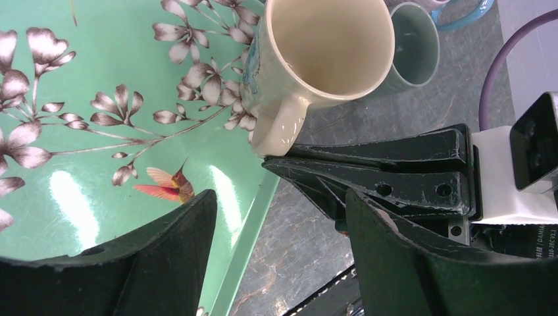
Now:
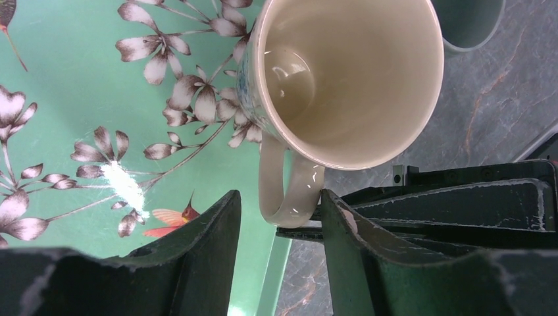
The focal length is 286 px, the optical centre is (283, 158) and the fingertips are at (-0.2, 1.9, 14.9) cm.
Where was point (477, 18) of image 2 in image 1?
[422, 67]
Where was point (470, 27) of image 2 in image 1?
[417, 71]
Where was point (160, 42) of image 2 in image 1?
[187, 33]
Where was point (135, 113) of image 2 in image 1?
[154, 81]
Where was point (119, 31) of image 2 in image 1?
[158, 16]
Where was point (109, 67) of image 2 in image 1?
[143, 41]
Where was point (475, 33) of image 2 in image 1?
[420, 76]
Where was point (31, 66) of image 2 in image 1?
[81, 23]
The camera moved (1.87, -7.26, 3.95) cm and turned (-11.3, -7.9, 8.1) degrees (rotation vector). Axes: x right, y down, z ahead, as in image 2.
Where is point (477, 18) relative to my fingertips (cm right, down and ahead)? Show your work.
In image 1: (422, 67)
Lens distortion: small
Corrected for the turn = (422, 67) rotated by (11.3, 7.9, -8.1) degrees = (470, -38)
Shift in y = -38 - 18 = -56 px
Pixels from centre = -38 - 158 = -196 px
Depth = (focal length * move down - pixels from centre * move ahead) / shift = (286 * (-7.26) - (-196) * 3.95) / (-56) = (-2076.36 - (-774.2)) / (-56) = -1302.16 / (-56) = 23.3 cm
Right of the camera ≈ 16.0 cm
Down from the camera ≈ -11.7 cm
Offset = (right, down, depth) - fingertips = (16.0, -11.7, 23.3) - (-0.2, 1.9, 14.9) = (16.2, -13.6, 8.4) cm
If I closed now, would that point be between the fingertips? no
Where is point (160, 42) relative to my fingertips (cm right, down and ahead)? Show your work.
In image 1: (187, 33)
Lens distortion: small
Corrected for the turn = (187, 33) rotated by (11.3, 7.9, -8.1) degrees = (200, -20)
Shift in y = -20 - 42 = -62 px
Pixels from centre = -20 - 158 = -178 px
Depth = (focal length * move down - pixels from centre * move ahead) / shift = (286 * (-7.26) - (-178) * 3.95) / (-62) = (-2076.36 - (-703.1)) / (-62) = -1373.26 / (-62) = 22.1 cm
Right of the camera ≈ -9.6 cm
Down from the camera ≈ -9.1 cm
Offset = (right, down, depth) - fingertips = (-9.6, -9.1, 22.1) - (-0.2, 1.9, 14.9) = (-9.4, -11.0, 7.2) cm
If I closed now, would that point be between the fingertips? no
